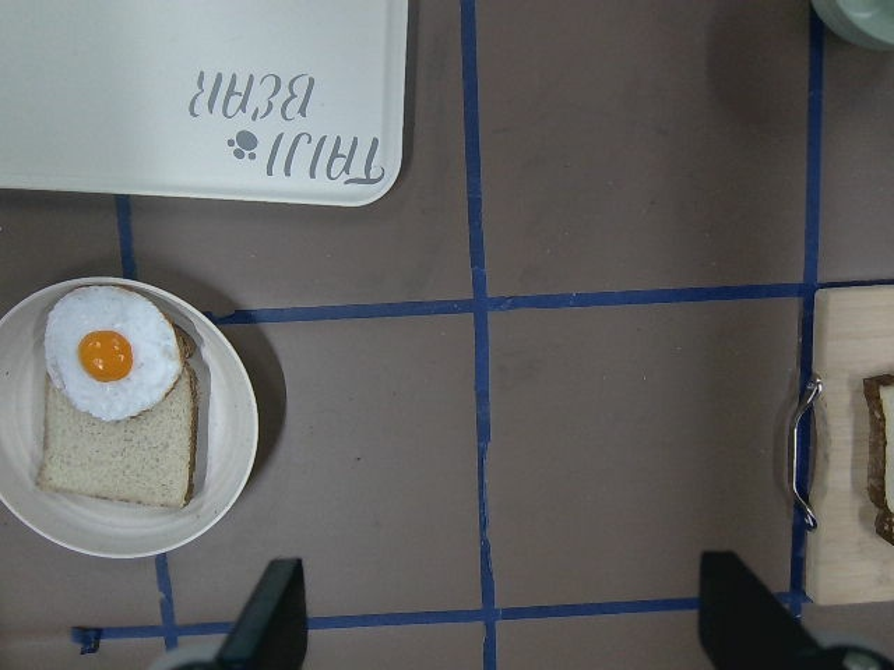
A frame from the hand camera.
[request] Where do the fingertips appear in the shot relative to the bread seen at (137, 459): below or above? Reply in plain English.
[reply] In the shot, the fingertips are below the bread seen at (137, 459).
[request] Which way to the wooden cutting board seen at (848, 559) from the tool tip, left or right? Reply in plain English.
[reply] Horizontally, the wooden cutting board seen at (848, 559) is offset from the gripper to the right.
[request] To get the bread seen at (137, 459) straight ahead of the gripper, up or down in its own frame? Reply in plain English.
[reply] In the gripper's own frame, the vertical direction toward the bread seen at (137, 459) is down.
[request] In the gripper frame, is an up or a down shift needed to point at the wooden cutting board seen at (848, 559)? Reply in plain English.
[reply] In the tool frame, pointing straight at the wooden cutting board seen at (848, 559) requires the gripper to move down.
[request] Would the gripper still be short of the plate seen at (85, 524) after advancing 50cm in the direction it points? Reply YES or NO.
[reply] NO
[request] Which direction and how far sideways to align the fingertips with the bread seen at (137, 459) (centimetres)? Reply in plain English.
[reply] The left-right offset of the bread seen at (137, 459) with respect to the end effector is 23.0cm left.
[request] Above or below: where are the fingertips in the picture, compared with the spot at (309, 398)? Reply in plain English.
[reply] In the picture, the fingertips are below the spot at (309, 398).
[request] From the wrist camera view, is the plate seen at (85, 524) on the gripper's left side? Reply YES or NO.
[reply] YES
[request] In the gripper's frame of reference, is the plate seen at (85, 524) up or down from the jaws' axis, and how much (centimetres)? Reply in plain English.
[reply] The up/down offset of the plate seen at (85, 524) from the tool axis, in gripper coordinates, is 11.2cm down.
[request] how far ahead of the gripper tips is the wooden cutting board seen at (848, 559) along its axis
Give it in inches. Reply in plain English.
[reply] Measured along the approach axis, the fingertips are short of the wooden cutting board seen at (848, 559) by 12.0in.
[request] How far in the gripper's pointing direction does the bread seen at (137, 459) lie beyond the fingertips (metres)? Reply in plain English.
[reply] Ignoring sideways offset, the bread seen at (137, 459) is ahead of the fingertips along the gripper's axis by 0.286m.
